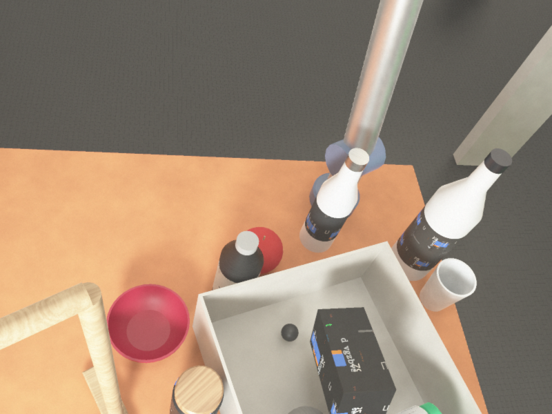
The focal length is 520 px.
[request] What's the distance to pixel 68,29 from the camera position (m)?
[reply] approximately 2.124 m
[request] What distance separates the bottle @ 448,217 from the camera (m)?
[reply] approximately 0.756 m
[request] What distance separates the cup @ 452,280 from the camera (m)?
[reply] approximately 0.874 m
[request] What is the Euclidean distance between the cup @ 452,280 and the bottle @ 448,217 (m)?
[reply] approximately 0.167 m
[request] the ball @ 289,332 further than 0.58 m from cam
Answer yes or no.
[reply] yes
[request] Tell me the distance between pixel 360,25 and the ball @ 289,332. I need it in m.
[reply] approximately 2.095 m
